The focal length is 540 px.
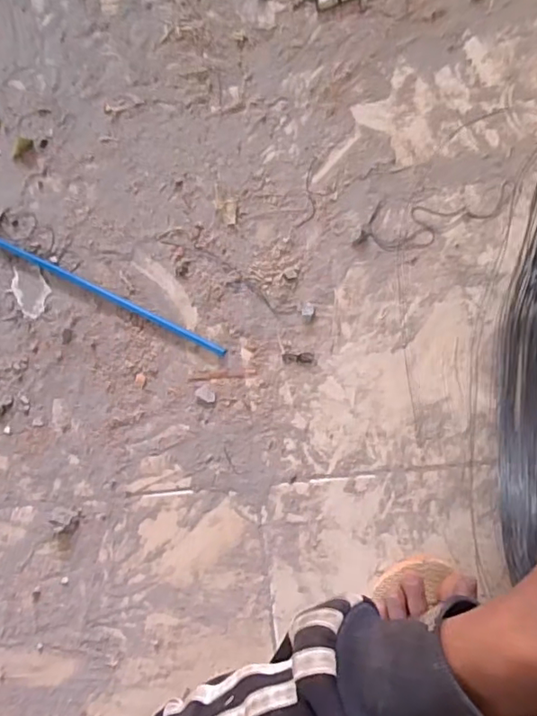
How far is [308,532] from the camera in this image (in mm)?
479

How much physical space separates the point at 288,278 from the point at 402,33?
0.724ft

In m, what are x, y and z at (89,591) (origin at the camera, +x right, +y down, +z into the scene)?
(-0.172, 0.225, 0.518)

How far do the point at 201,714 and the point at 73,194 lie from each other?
1.460 ft

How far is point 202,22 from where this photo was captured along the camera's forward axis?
0.488m

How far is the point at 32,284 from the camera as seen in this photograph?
1.726 ft

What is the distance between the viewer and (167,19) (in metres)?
0.496

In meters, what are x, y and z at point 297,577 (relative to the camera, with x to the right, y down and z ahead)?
(0.026, 0.196, 0.480)

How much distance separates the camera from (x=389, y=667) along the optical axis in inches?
7.90

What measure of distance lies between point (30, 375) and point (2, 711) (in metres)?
0.331

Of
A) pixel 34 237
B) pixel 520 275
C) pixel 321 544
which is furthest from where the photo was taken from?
pixel 34 237

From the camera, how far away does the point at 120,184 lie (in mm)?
510

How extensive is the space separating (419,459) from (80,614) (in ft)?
1.160

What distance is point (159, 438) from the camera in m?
0.507

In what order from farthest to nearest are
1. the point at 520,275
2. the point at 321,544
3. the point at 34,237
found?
the point at 34,237 > the point at 321,544 > the point at 520,275

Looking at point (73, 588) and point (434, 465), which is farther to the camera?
point (73, 588)

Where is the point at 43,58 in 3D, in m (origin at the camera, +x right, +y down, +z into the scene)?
(-0.212, -0.282, 0.519)

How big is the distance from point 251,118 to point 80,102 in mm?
163

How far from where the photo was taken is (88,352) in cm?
51.8

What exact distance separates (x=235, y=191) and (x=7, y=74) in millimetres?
255

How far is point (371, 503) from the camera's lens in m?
0.470

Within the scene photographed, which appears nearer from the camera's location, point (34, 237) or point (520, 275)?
point (520, 275)

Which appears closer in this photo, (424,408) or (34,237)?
(424,408)
